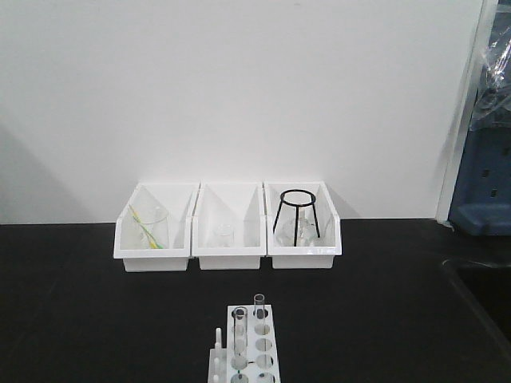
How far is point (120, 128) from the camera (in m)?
0.937
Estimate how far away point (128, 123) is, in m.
0.931
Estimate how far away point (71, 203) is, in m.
1.018
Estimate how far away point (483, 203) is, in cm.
100.8
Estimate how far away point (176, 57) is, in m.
0.873
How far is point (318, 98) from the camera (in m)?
0.919
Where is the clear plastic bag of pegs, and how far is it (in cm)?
(492, 109), 84.0 cm
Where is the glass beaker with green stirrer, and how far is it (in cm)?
(154, 223), 100.3 cm
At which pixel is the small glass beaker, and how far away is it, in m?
(223, 234), 0.966 m
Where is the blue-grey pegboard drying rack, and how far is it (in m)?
(481, 203), 1.008 m
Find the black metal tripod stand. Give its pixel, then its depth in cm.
(311, 203), 99.6 cm
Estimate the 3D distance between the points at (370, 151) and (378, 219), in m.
0.197
